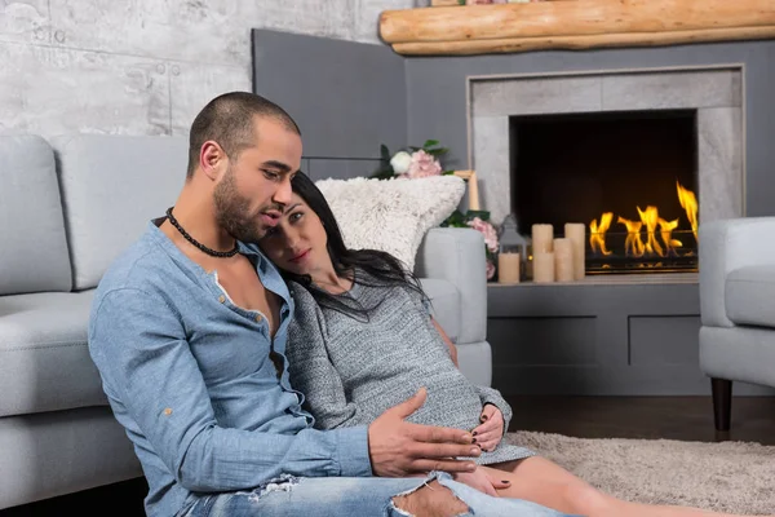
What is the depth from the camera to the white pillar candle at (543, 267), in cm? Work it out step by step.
Edge pixels: (543, 251), (543, 283)
Actual size parallel to the image plane ~ 12.1 cm
Apparent size = 283 - 251 = 32 px
Focal length ~ 1040 px
Distance from the camera = focal length * actual size / apparent size = 1040 * 12.1 / 32 = 393.2 cm
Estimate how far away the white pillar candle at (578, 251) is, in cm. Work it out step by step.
Edge pixels: (574, 222), (574, 280)
Actual size parallel to the image plane ~ 22.4 cm
Apparent size = 280 - 222 = 58 px
Distance from the camera = focal length * actual size / apparent size = 1040 * 22.4 / 58 = 401.7 cm
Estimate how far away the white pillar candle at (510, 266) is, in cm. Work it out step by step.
Edge pixels: (509, 252), (509, 284)
Actual size parallel to the image plane ~ 12.5 cm
Apparent size = 284 - 252 = 32 px
Distance from the camera = focal length * actual size / apparent size = 1040 * 12.5 / 32 = 406.2 cm
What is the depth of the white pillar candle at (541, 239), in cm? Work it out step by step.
Edge pixels: (542, 223), (542, 252)
Actual size parallel to the image plane ~ 11.2 cm
Apparent size = 252 - 223 = 29 px
Distance from the camera = focal length * actual size / apparent size = 1040 * 11.2 / 29 = 401.7 cm
